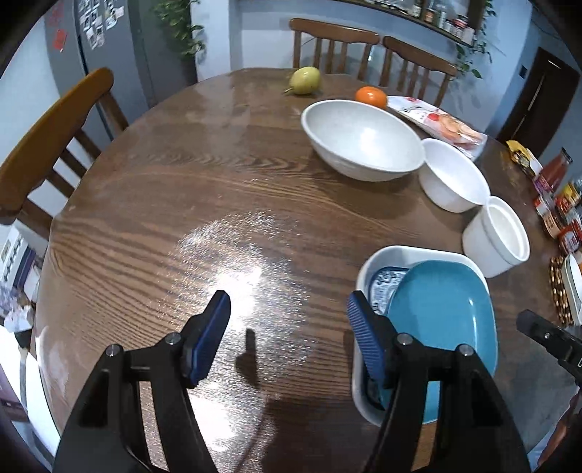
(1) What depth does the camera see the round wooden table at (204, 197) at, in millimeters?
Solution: 220 mm.
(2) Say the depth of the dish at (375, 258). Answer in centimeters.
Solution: 16.7 cm.
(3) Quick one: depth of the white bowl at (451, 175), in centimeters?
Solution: 25.9 cm.
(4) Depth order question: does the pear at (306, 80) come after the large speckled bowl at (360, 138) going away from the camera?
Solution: Yes.
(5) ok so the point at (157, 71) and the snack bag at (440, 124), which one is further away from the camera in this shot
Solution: The point at (157, 71).
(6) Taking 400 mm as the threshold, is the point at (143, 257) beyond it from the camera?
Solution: No.
